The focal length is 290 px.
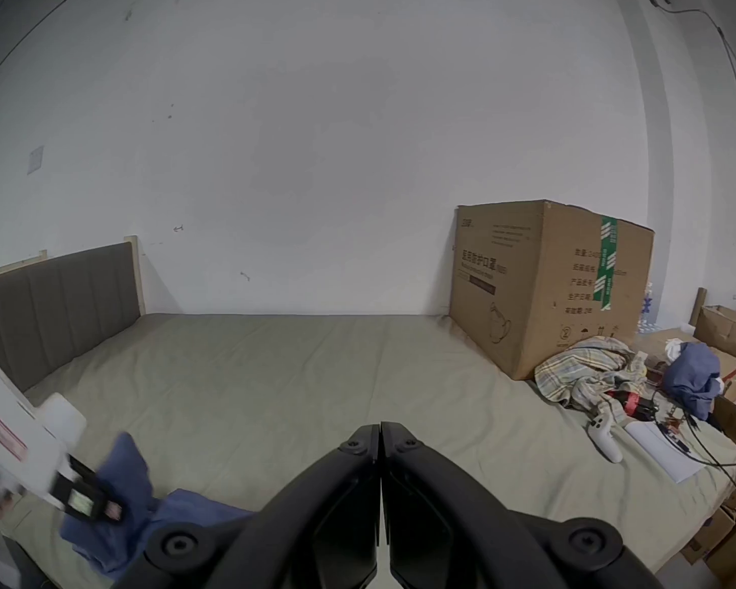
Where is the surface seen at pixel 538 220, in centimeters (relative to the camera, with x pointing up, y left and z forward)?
(18.9, -42.6, 62.5)

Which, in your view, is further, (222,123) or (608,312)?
(222,123)

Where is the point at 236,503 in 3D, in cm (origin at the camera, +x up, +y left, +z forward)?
(-31.3, 20.5, 33.3)

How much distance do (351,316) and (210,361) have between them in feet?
2.019

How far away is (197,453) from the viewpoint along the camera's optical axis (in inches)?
16.46

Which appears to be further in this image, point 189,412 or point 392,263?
point 392,263

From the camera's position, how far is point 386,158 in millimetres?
1109

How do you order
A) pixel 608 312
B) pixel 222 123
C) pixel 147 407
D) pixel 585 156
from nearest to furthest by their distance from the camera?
pixel 147 407 → pixel 608 312 → pixel 222 123 → pixel 585 156

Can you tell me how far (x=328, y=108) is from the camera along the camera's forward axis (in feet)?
3.398

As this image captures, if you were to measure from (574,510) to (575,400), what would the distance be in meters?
0.319

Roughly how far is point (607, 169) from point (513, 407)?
1.522 meters

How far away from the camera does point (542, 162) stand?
3.720 ft

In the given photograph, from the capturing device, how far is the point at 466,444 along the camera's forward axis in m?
0.482

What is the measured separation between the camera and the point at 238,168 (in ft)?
3.519

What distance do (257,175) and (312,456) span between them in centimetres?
107.3

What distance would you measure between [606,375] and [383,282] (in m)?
0.920

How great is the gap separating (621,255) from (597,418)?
50.3cm

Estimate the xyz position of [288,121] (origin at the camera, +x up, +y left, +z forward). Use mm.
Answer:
(722, 338, 1039)

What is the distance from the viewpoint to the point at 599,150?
112.0cm

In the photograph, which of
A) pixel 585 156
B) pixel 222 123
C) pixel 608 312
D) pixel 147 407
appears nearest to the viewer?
pixel 147 407

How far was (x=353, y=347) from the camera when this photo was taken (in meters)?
0.912

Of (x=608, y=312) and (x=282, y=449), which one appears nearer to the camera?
(x=282, y=449)

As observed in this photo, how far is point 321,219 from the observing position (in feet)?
3.798
